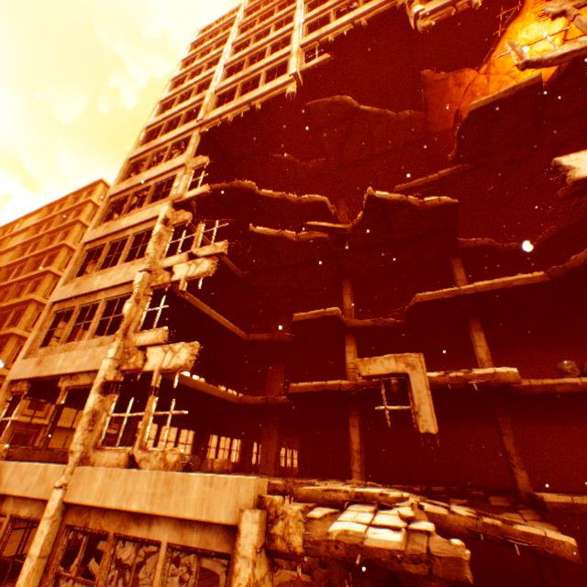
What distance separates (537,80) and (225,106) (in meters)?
12.1

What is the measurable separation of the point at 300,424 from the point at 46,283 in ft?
81.7

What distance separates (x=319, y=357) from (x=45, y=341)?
39.9 ft

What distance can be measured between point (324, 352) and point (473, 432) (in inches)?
367

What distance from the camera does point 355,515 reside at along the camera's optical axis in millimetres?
4957

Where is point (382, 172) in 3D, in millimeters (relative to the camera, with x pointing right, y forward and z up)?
(5004, 16422, 6748)

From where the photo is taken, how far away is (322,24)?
51.5 feet

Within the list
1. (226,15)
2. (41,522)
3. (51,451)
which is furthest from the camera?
(226,15)

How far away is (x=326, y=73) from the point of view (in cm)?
1505

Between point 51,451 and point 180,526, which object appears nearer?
point 180,526

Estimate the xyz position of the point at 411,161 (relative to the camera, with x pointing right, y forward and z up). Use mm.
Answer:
(6334, 15773, 7073)

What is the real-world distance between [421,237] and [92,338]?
12.7 metres

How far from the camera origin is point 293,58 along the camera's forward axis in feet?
43.7

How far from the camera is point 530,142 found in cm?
1145

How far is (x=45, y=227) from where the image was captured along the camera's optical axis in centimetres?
3272

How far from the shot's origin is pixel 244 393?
2208cm

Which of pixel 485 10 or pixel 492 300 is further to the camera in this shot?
pixel 485 10

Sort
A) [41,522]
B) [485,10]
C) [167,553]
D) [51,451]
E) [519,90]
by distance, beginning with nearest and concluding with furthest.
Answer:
[167,553], [41,522], [519,90], [51,451], [485,10]

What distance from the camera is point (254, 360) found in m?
17.4

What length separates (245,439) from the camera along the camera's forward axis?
21094 millimetres

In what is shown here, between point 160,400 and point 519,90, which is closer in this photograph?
point 519,90

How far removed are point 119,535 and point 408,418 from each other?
1276 centimetres

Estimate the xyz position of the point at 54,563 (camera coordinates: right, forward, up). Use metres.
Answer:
(-4.87, 5.99, -5.51)
